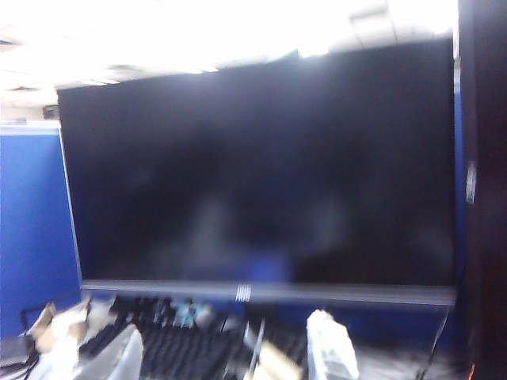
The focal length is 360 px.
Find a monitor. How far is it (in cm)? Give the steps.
Position in the image: (254, 173)
Edge pixels: (68, 179), (452, 162)
Size in the image = √((452 - 68)² + (179 - 162)²) = 384 px
Physical size ≈ 61.5 cm
Distance from the camera = focal length · physical size / size in the image = 360 · 61.5 / 384 = 57.7 cm
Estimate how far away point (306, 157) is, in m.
0.534
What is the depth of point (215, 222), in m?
0.582
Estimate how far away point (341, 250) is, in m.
0.539
